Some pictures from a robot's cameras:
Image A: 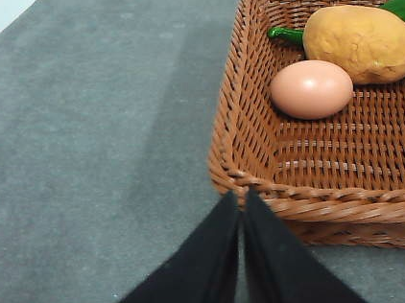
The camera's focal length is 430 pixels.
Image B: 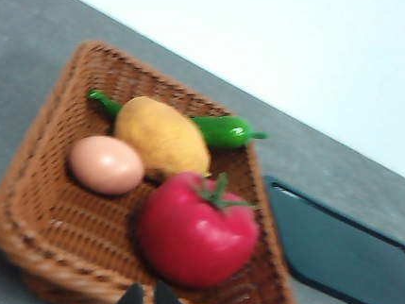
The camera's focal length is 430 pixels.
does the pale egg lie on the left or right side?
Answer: left
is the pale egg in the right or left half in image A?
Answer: right
